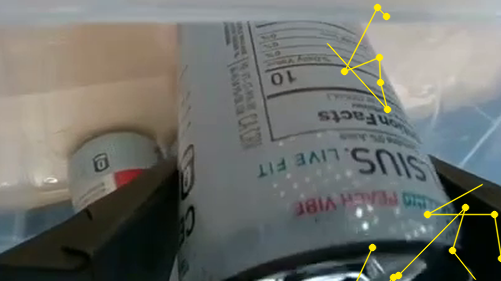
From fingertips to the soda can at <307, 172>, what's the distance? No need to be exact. Approx. 38 mm.
